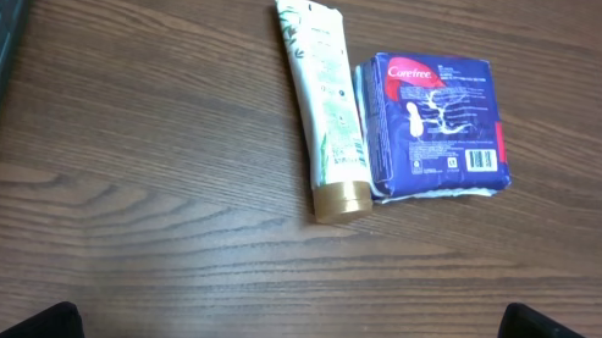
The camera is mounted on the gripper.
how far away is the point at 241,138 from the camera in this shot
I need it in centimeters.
34.7
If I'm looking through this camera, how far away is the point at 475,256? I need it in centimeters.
38.8
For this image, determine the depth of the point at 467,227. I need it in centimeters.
39.3
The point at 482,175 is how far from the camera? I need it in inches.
13.6
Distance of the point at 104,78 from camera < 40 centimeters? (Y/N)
Y
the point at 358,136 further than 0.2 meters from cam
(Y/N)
Y
